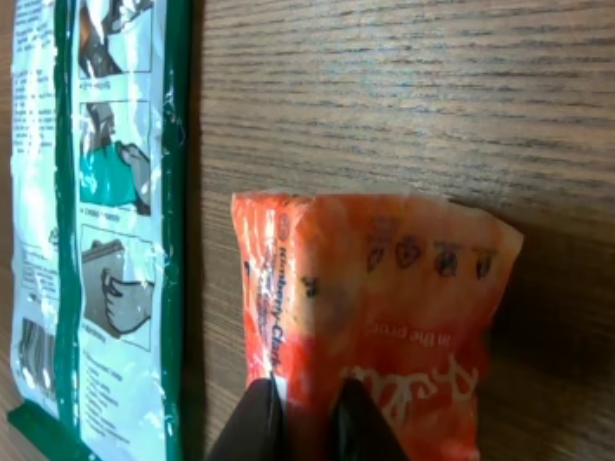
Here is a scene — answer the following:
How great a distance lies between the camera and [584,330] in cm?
10.8

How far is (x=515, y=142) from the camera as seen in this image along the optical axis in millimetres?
113

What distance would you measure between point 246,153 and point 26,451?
0.26m

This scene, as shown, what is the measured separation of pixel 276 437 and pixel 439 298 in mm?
38

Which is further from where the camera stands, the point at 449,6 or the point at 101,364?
the point at 101,364

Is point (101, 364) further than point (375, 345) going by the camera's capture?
Yes

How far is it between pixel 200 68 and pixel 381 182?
3.19 inches

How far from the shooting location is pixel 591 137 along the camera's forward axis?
0.10m

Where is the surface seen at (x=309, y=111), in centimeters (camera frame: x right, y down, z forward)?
(0.1, -3.2, 15.1)

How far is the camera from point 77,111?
21.6cm

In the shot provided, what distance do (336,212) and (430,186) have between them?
5.1 cm

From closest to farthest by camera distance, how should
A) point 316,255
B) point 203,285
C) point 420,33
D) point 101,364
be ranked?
point 316,255, point 420,33, point 203,285, point 101,364

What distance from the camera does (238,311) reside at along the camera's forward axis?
0.18 metres

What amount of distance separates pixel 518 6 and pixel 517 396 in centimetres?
8.0

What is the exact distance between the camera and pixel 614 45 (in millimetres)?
99

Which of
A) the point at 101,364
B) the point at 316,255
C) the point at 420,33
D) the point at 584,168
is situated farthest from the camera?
the point at 101,364

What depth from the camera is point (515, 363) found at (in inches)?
4.66

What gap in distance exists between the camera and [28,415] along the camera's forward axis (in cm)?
28.0

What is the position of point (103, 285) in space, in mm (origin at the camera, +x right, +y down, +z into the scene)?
(-77, 20, 212)

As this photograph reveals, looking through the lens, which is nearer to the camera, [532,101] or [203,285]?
[532,101]

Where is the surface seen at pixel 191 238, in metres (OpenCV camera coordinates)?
(-0.040, 0.003, 0.194)

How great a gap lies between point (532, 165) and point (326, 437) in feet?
0.22

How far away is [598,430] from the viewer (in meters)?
0.11
